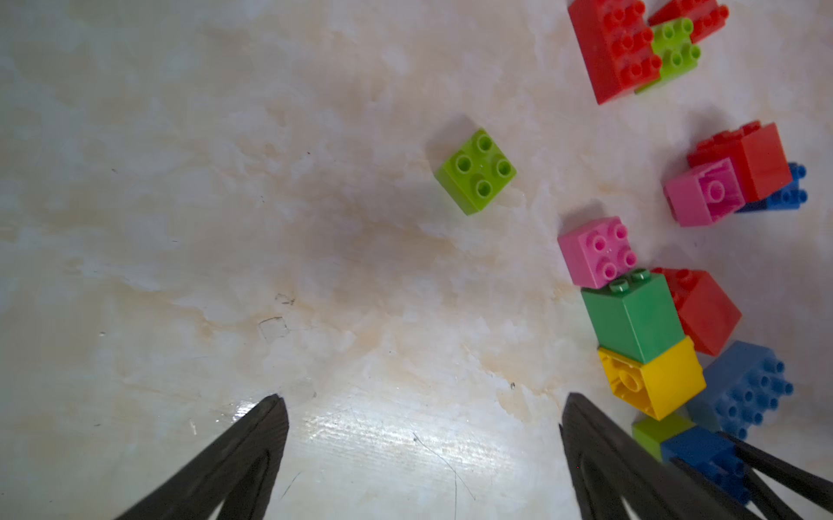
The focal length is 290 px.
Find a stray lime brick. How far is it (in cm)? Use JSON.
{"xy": [672, 46], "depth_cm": 18.5}
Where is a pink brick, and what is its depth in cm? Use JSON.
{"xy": [597, 251], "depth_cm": 16.7}
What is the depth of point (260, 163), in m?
0.152
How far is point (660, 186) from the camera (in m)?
0.205
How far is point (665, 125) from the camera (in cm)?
20.6
